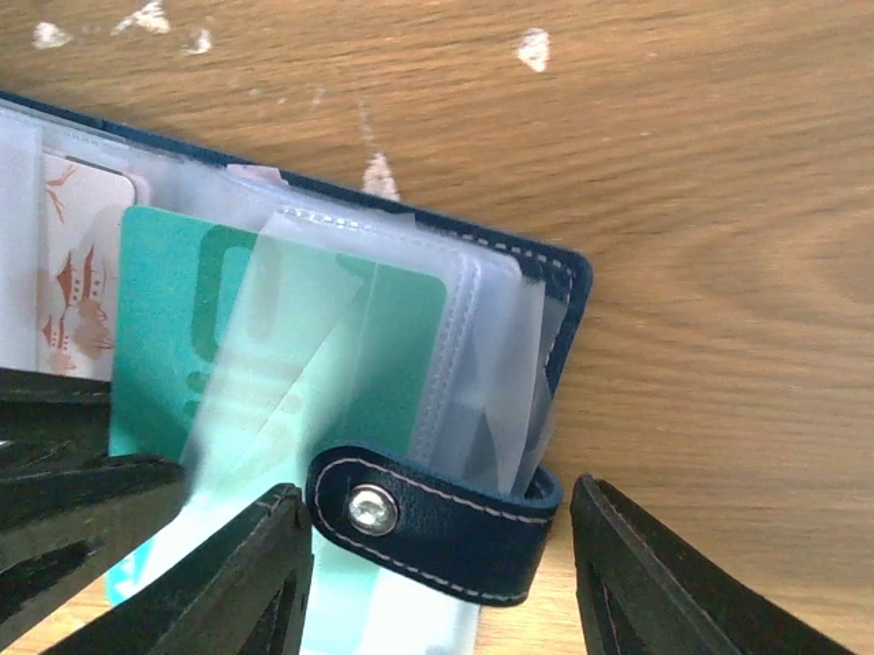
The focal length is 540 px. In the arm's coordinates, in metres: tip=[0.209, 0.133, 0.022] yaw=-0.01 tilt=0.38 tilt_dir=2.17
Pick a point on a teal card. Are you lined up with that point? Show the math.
Teal card: at (265, 348)
Going straight down, the gripper lands at: (441, 513)
Error right in the image ≈ -0.029 m
Error up in the image ≈ 0.031 m
Image right, in the arm's axes = (cos(yaw), sin(yaw)) = (cos(-0.01), sin(-0.01)) = (1.000, -0.010)
Image up, in the arm's axes = (-sin(yaw), cos(yaw)) = (0.010, 1.000)
Move = error right × image right + error up × image up = -0.029 × (1.000, -0.010) + 0.031 × (0.010, 1.000) = (-0.029, 0.031) m
Goal = tip + move = (0.209, 0.133) + (-0.029, 0.031) = (0.180, 0.164) m
Distance to move = √((-0.029)² + 0.031²) = 0.042 m
Lined up (within 0.02 m)? 0.042 ≥ 0.02, so no
